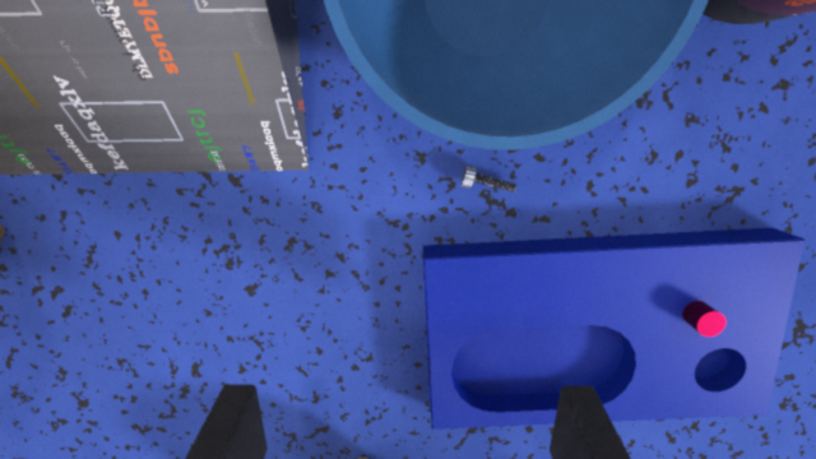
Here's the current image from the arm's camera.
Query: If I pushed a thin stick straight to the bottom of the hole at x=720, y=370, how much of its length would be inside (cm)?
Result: around 0.8 centimetres
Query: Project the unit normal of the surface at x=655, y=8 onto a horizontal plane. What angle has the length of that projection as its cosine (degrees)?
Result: around 16 deg
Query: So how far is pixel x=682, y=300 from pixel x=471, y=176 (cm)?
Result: around 7.8 centimetres
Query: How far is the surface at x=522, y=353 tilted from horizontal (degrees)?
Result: around 0 deg
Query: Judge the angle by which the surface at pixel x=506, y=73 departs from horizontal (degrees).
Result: around 43 deg
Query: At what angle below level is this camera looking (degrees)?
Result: around 73 deg
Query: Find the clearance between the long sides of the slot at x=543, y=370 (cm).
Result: around 3.2 centimetres
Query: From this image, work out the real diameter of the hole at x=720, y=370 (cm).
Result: around 1.7 centimetres
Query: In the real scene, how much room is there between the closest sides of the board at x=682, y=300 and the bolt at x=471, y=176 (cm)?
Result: around 1.7 centimetres
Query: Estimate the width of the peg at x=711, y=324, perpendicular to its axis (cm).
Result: around 0.8 centimetres
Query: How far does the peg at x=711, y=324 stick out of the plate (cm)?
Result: around 0.8 centimetres
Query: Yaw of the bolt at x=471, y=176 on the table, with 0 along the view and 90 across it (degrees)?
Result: around 76 deg
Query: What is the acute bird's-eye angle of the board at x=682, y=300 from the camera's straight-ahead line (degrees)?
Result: around 86 deg
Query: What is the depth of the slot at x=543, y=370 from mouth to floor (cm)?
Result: around 0.9 centimetres
